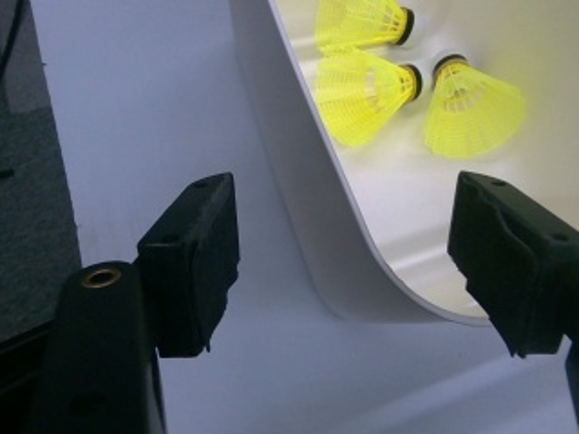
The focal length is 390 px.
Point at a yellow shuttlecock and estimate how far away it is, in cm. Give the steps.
Position in the image: (476, 113)
Opposite edges: (431, 102), (524, 118)
Span in pixels = √((524 - 431)² + (118 - 102)²) = 94 px
Physical span ≈ 6.2 cm
Depth = focal length · physical span / span in pixels = 390 · 6.2 / 94 = 25.7 cm
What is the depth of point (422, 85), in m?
0.279
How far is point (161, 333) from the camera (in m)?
0.078
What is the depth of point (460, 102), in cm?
26.4
